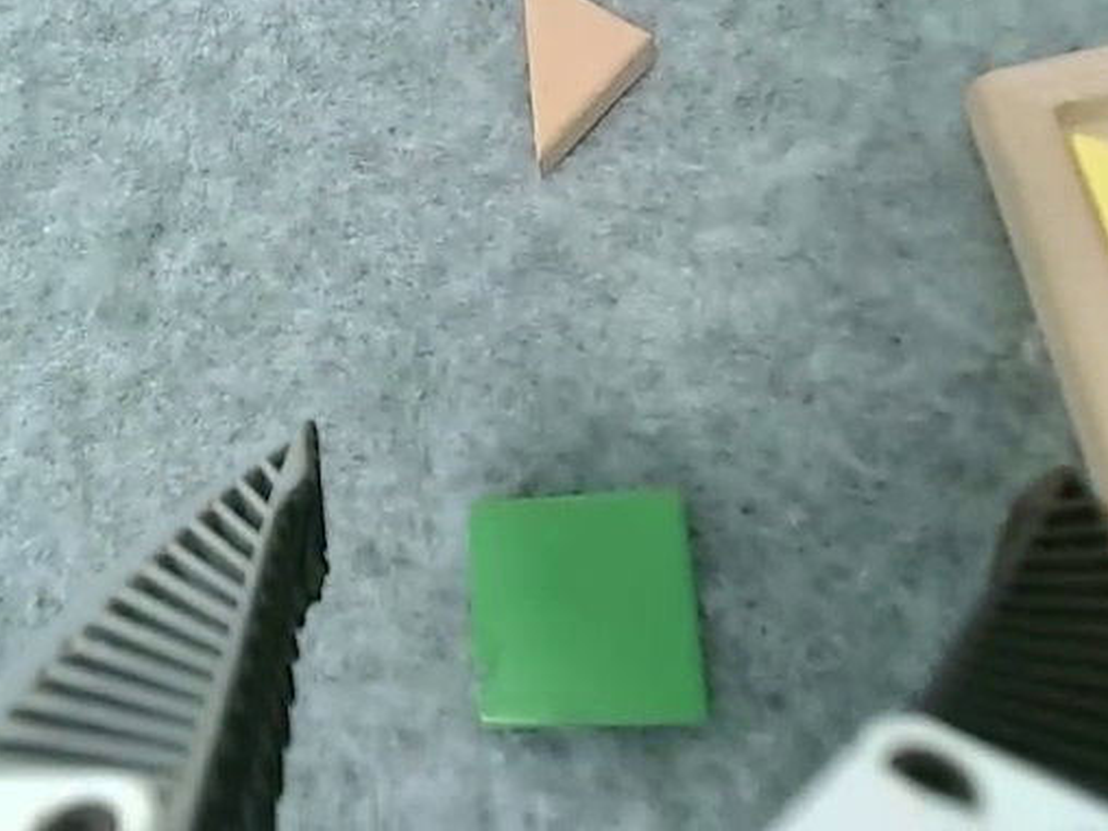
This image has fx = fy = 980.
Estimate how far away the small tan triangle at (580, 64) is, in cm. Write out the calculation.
Physical span ≈ 2.4 cm
Edge pixels: (528, 69), (654, 57)
Apparent span = √((654 - 528)² + (69 - 57)²) = 127 px
Distance = focal length · physical span / apparent span = 980 · 2.4 / 127 = 18.5 cm
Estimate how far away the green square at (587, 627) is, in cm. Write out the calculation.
Physical span ≈ 3.5 cm
Edge pixels: (579, 493), (593, 724)
Apparent span = √((593 - 579)² + (724 - 493)²) = 231 px
Distance = focal length · physical span / apparent span = 980 · 3.5 / 231 = 14.8 cm
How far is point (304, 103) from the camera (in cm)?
21.1
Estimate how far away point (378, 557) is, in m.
0.17
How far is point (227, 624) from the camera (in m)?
0.09
